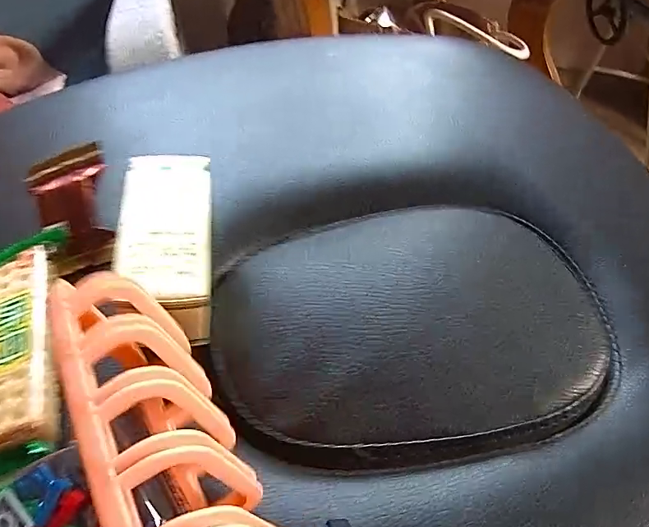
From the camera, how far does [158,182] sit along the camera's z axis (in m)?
0.180

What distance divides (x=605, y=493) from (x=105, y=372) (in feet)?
0.505

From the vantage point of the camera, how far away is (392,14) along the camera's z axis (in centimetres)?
83.1

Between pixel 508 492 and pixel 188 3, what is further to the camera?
pixel 188 3

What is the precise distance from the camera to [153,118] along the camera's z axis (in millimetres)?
286

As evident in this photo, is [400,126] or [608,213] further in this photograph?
[400,126]

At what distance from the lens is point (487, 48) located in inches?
14.27

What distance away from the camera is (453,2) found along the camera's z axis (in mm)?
1121

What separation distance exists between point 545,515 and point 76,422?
13.2 cm

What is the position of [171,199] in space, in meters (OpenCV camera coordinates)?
(-0.053, -0.024, 0.175)

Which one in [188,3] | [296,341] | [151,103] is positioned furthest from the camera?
[188,3]

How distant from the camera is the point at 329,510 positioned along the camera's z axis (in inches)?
5.17

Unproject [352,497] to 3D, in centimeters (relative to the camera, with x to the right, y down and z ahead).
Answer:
(1.0, 6.6, 13.4)

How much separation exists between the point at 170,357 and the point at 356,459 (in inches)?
2.54

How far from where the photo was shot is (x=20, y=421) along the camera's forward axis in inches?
4.89

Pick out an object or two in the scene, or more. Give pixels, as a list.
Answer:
- orange slotted basket [172, 481]

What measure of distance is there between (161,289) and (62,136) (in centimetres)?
19.8

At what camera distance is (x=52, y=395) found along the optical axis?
0.134 m
